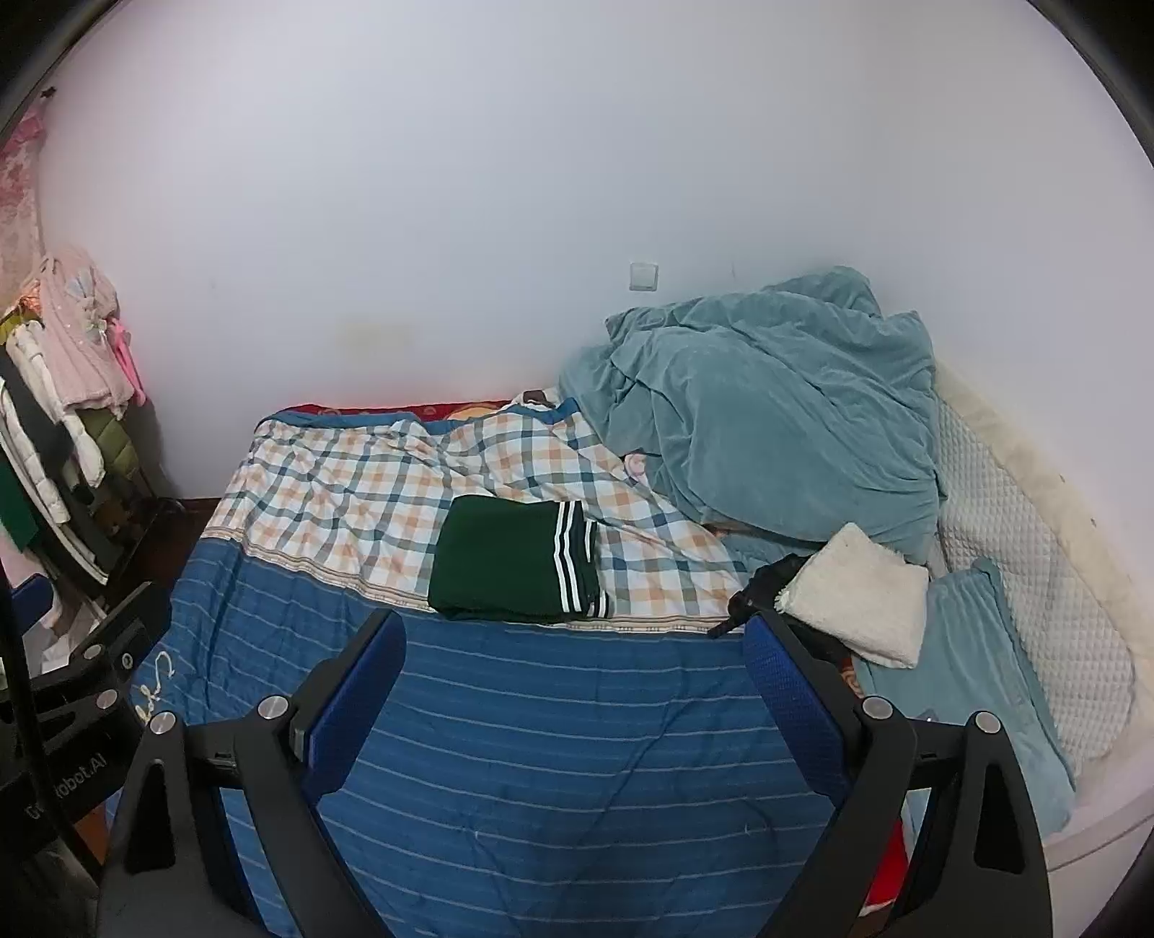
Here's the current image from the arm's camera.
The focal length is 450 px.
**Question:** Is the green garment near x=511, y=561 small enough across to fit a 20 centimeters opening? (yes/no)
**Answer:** No

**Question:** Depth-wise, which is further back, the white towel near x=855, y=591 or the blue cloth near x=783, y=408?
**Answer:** blue cloth

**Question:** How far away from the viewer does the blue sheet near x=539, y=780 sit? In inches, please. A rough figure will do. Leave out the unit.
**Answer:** 26

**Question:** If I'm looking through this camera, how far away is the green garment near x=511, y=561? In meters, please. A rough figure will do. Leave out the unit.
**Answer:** 1.02

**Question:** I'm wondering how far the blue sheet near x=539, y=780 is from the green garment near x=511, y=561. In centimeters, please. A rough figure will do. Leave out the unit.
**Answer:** 50

